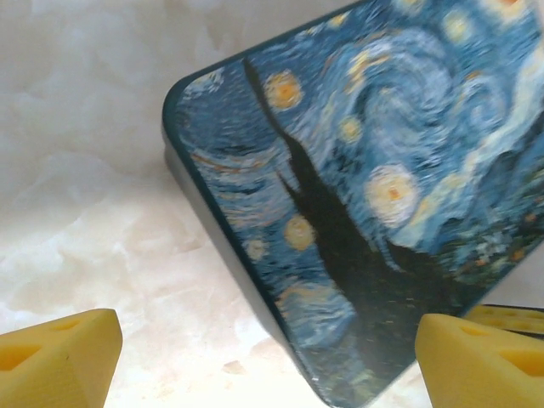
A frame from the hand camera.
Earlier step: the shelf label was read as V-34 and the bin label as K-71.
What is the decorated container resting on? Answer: A pale marbled surface
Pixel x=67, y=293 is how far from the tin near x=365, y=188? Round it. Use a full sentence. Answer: The Euclidean distance from the tin near x=365, y=188 to pixel x=67, y=293 measures 14 centimeters.
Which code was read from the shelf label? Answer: The shelf label was read as V-34.
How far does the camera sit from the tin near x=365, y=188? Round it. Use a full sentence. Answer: The picture puts the tin near x=365, y=188 at a depth of 12 centimeters.
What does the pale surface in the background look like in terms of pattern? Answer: Marble-like, with cream and grey patches
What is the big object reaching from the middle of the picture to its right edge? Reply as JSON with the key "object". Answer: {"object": "box or tin with a Starry Night painting on its lid"}
